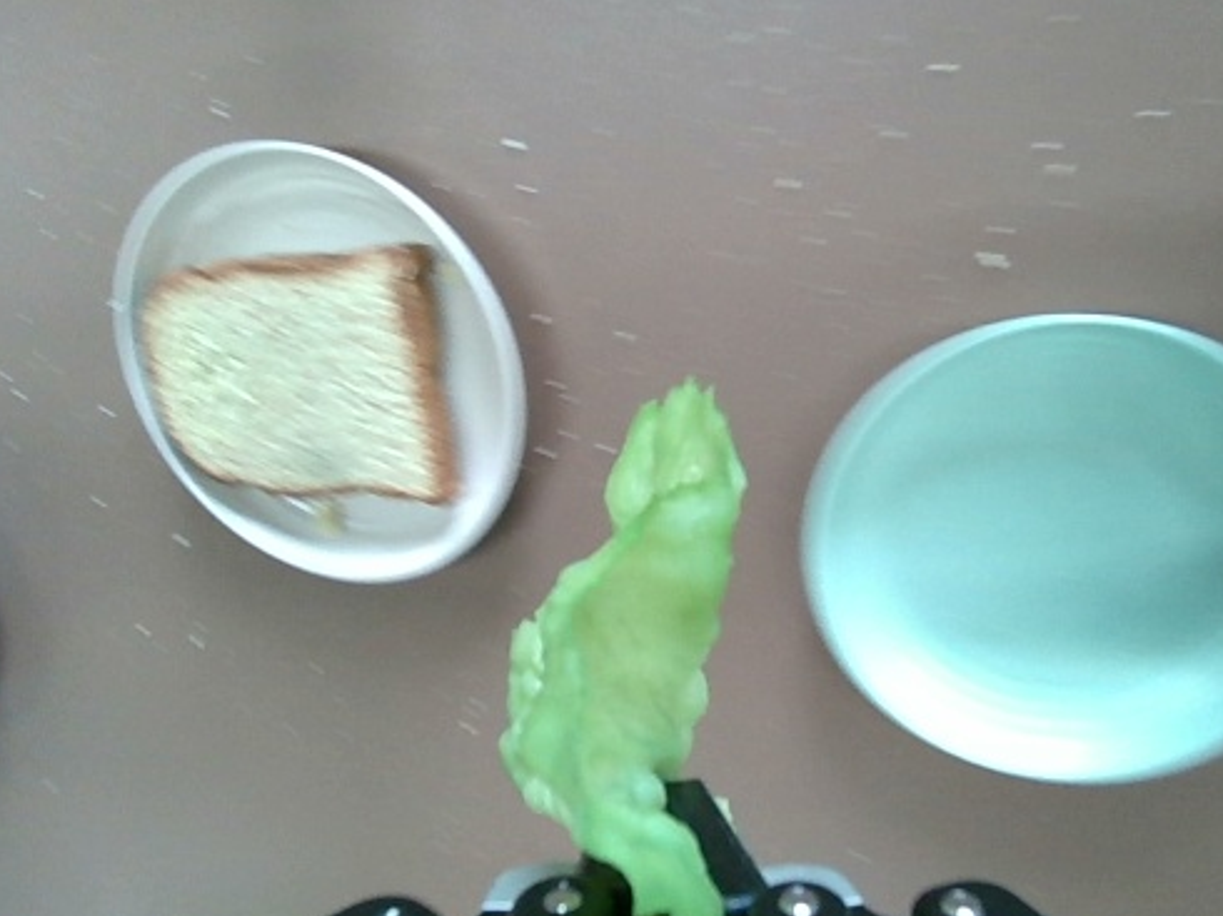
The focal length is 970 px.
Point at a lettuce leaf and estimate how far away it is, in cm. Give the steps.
Location: (607, 662)
Endpoints: (511, 720), (693, 728)
Size in pixels = sqrt((693 - 511)^2 + (728 - 720)^2) = 182 px
Actual size ≈ 2.9 cm
Distance from the camera = focal length * actual size / size in pixels = 970 * 2.9 / 182 = 15.5 cm
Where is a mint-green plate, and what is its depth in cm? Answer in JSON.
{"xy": [1084, 525], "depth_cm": 38.5}
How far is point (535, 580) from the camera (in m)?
0.47
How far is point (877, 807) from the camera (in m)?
0.47
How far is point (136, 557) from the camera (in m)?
0.53
